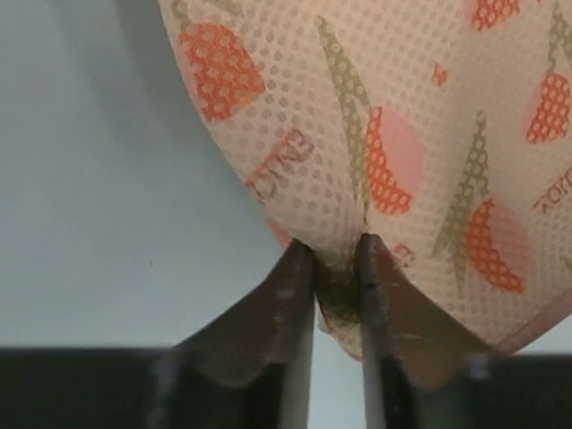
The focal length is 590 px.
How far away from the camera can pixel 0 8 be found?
142 mm

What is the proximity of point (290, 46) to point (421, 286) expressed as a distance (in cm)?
7.4

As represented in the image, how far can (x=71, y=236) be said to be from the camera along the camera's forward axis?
0.158 m

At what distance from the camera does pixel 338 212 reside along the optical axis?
132mm

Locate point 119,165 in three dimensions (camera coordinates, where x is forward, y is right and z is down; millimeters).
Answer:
(161, -44, -13)

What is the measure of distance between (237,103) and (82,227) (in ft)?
0.194

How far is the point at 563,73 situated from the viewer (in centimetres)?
16.8

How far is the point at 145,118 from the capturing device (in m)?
0.161

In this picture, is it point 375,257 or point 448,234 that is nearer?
point 375,257

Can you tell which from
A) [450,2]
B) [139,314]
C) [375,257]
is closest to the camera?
[375,257]

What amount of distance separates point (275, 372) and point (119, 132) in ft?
0.355

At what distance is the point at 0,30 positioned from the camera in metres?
0.143

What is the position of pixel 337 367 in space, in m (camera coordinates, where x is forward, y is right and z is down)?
(0.203, 0.018, 0.052)

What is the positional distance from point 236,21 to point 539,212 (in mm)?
108

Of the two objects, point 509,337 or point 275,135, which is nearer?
point 275,135

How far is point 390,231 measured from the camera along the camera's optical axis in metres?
0.150

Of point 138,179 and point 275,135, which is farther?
point 138,179

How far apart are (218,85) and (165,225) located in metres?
0.056

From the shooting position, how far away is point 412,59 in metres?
0.145

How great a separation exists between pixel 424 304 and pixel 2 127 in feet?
0.361

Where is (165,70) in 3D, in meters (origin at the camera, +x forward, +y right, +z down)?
(0.161, -0.033, -0.039)

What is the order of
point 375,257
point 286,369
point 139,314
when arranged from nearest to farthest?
point 286,369 → point 375,257 → point 139,314

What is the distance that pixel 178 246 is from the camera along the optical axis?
0.562 feet
